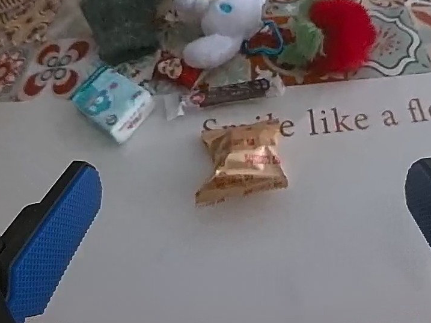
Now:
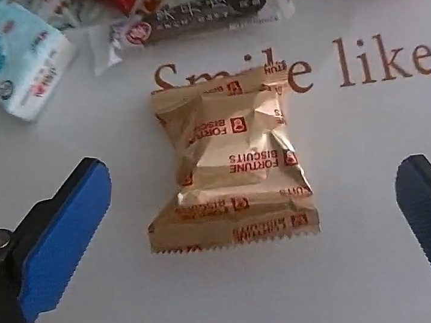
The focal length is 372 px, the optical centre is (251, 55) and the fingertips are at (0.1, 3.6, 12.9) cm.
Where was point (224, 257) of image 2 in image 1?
[238, 205]
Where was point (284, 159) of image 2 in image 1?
[272, 160]
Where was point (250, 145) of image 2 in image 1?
[255, 151]
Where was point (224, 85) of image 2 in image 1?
[243, 129]
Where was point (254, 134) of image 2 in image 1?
[258, 147]
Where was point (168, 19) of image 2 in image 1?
[214, 93]
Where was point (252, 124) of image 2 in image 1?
[257, 142]
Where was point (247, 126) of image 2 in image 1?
[255, 143]
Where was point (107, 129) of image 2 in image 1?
[172, 148]
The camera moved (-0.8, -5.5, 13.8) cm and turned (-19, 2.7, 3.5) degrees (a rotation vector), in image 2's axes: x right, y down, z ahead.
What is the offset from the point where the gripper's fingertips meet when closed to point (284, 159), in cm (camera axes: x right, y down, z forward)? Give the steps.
Match in image 1: (272, 160)
Lens distortion: small
Corrected for the turn = (272, 160) rotated by (19, -2.7, -3.5) degrees = (256, 33)
Disparity in y = 33 - 159 = -126 px
Pixels from centre = 33 - 55 = -22 px
Depth = (focal length * move down - pixels from centre * move ahead) / disparity = (372 * (-5.5) - (-22) * 13.8) / (-126) = (-2046 - (-303.6)) / (-126) = -1742.4 / (-126) = 13.8 cm
Right of the camera = (x - centre x) * depth / focal length = (284 - 251) * 13.8 / 372 = 1.2 cm
Down from the camera = (y - centre y) * depth / focal length = (159 - 55) * 13.8 / 372 = 3.9 cm
From the fingertips = (right, down, depth) - fingertips = (1.2, 3.9, 13.8) - (0.1, 3.6, 12.9) = (1.1, 0.3, 0.9) cm
Between the fingers? maybe
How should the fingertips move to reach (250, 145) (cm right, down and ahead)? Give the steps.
Match in image 1: (255, 151)
Lens distortion: small
Corrected for the turn = (255, 151) rotated by (19, -2.7, -3.5) degrees = (239, 26)
Disparity in y = 26 - 145 = -119 px
Pixels from centre = 26 - 55 = -29 px
Depth = (focal length * move down - pixels from centre * move ahead) / disparity = (372 * (-5.5) - (-29) * 13.8) / (-119) = (-2046 - (-400.2)) / (-119) = -1645.8 / (-119) = 13.8 cm
Right of the camera = (x - centre x) * depth / focal length = (250 - 251) * 13.8 / 372 = 0.0 cm
Down from the camera = (y - centre y) * depth / focal length = (145 - 55) * 13.8 / 372 = 3.3 cm
From the fingertips = (right, down, depth) - fingertips = (0.0, 3.3, 13.8) - (0.1, 3.6, 12.9) = (-0.1, -0.3, 0.9) cm
Between the fingers? maybe
